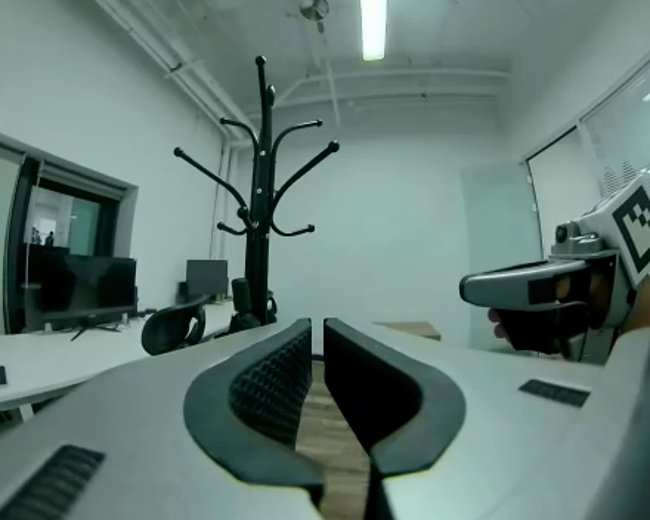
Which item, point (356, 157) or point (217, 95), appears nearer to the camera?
point (217, 95)

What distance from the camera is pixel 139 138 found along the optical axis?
1328 mm

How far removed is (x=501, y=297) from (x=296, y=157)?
299.1 cm

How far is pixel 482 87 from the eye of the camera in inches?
82.37

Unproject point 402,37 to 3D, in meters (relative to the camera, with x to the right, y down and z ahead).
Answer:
(0.932, -2.436, 1.665)

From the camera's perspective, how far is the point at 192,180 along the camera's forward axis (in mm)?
2091

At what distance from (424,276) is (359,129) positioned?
6.799 ft

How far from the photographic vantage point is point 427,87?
7.400 ft

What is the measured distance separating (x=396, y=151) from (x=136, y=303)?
3.148 meters

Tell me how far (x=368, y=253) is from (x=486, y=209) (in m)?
1.586

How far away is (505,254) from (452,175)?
46.93 inches

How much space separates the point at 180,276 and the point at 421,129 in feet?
11.159

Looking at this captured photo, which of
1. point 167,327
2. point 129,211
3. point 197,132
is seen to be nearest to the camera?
point 167,327

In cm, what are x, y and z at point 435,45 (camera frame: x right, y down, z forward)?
(135.7, -242.6, 170.4)

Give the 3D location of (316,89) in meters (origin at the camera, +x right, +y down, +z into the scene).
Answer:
(-0.095, -2.341, 2.501)

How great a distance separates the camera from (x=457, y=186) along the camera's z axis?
2.459 m

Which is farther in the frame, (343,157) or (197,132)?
(343,157)

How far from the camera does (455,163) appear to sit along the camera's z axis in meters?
2.448

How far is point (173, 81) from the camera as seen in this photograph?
1481mm

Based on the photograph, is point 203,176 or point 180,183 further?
point 203,176

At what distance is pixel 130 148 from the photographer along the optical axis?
1274mm

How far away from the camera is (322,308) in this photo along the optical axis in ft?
8.999

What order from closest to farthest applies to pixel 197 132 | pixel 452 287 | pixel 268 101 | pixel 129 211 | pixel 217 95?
1. pixel 268 101
2. pixel 129 211
3. pixel 217 95
4. pixel 197 132
5. pixel 452 287
